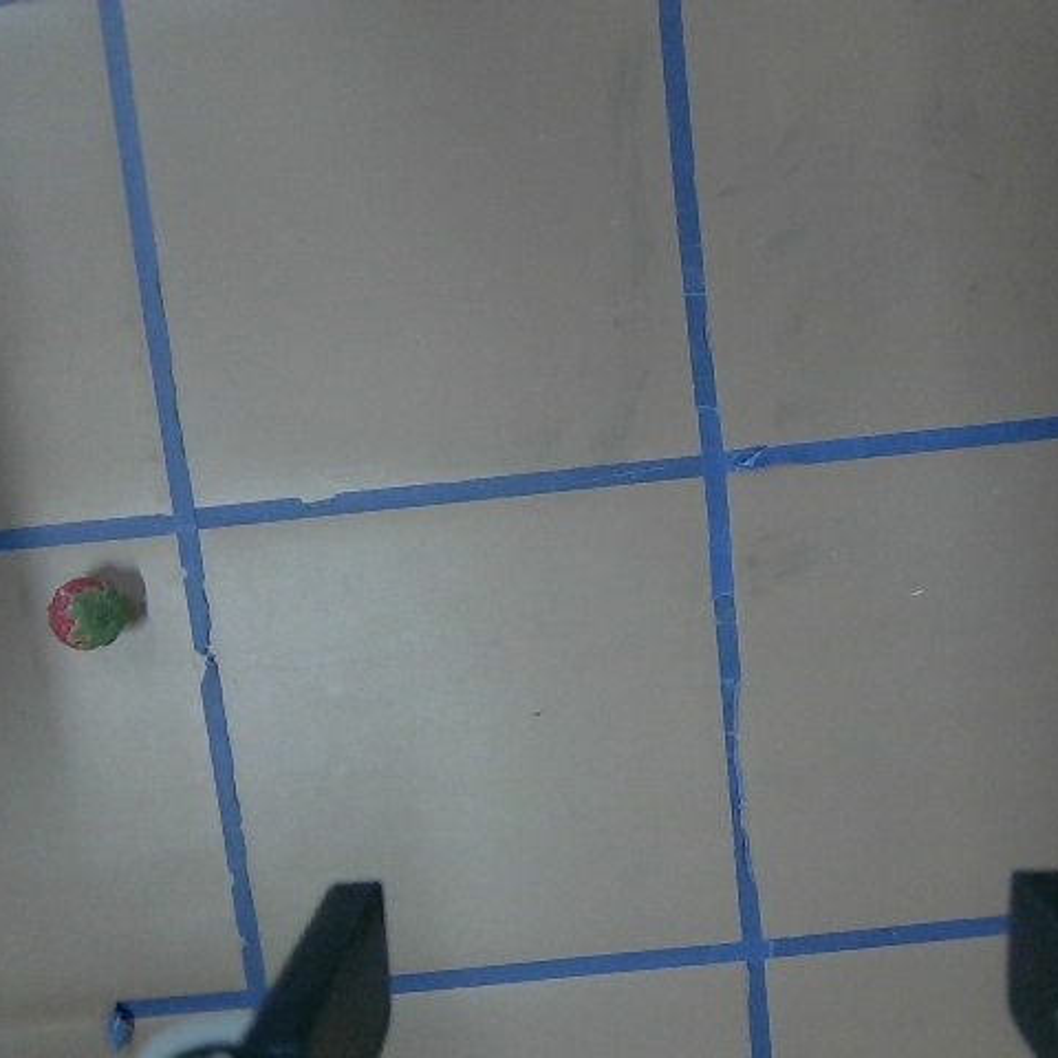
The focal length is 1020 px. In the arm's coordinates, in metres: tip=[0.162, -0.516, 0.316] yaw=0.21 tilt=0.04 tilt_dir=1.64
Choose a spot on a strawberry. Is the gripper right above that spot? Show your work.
Strawberry: at (89, 611)
Where the gripper would land: (643, 612)
Offset right in the image ≈ -0.244 m
Offset up in the image ≈ 0.009 m
Image right, in the arm's axes = (cos(yaw), sin(yaw)) = (cos(0.21), sin(0.21)) = (0.978, 0.208)
Image up, in the arm's axes = (-sin(yaw), cos(yaw)) = (-0.208, 0.978)
Move = offset right * image right + offset up * image up = -0.244 * (0.978, 0.208) + 0.009 * (-0.208, 0.978) = (-0.241, -0.042) m
New position = tip + move = (0.162, -0.516) + (-0.241, -0.042) = (-0.079, -0.558) m
Distance to move = sqrt((-0.241)^2 + (-0.042)^2) = 0.245 m
Lined up (within 0.02 m)? 0.245 >= 0.02, so no
